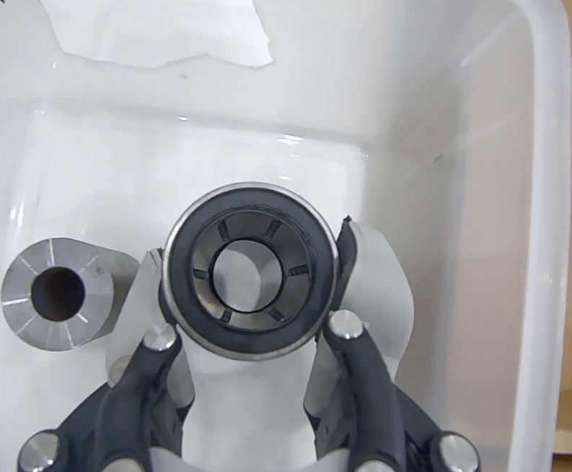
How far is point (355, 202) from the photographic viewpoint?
178 millimetres

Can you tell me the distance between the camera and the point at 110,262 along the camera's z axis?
11.6 centimetres

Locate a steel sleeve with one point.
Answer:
[57,304]

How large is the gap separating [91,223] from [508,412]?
6.88 inches

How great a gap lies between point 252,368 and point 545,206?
0.434 feet

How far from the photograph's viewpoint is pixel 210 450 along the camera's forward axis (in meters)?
0.155

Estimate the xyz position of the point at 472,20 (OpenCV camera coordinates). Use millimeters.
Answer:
(54, -62, 100)

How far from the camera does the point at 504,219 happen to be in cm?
9.1

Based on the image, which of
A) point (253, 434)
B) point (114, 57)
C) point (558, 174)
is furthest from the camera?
point (253, 434)

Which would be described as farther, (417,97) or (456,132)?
(417,97)

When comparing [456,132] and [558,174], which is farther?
[456,132]

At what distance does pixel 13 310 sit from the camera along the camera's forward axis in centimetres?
10.5

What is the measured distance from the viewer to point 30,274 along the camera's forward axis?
10.8cm

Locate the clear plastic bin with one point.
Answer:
(542, 186)

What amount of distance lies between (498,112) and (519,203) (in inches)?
1.15

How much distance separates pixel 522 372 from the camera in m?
0.079

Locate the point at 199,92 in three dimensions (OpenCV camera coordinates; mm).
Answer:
(-39, -64, 152)

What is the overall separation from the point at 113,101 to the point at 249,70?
0.075 m

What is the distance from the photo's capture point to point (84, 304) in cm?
10.9
